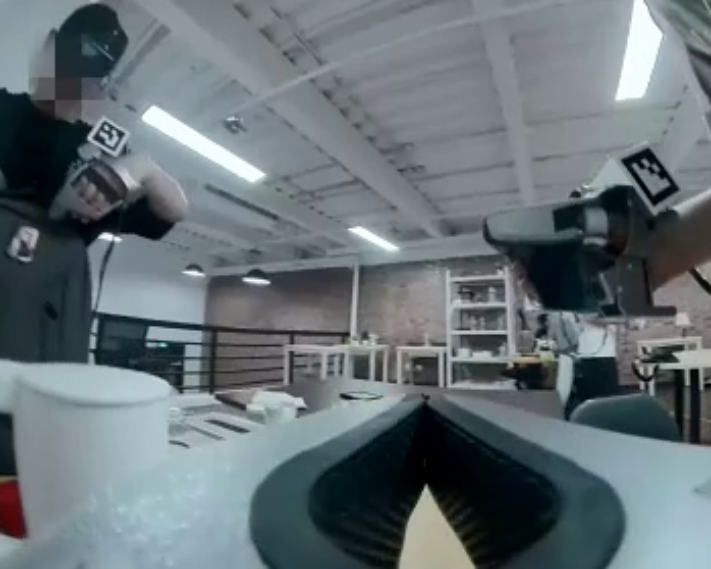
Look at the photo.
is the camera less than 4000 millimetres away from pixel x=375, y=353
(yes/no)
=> No
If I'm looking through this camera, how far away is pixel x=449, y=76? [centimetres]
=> Approx. 208.2 centimetres
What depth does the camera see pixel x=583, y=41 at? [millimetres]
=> Approx. 1396 millimetres
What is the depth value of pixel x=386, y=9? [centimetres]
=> Approx. 155.5 centimetres
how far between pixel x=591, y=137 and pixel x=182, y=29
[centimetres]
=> Approx. 372.3 centimetres
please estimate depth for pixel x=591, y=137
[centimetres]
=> Approx. 241.6 centimetres
